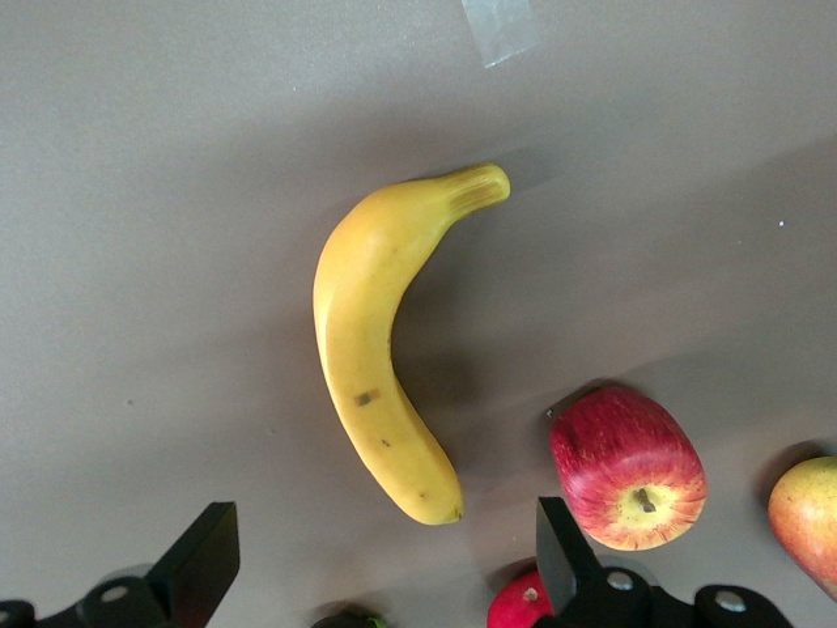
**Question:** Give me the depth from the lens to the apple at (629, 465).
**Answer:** Roughly 0.221 meters.

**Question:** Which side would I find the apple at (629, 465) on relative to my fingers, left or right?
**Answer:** Right.

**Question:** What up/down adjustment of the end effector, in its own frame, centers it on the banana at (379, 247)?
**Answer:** Up by 0.087 meters.

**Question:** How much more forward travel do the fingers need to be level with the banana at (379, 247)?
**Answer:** Roughly 0.043 meters.

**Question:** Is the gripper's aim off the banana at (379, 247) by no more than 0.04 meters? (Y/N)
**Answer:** N.

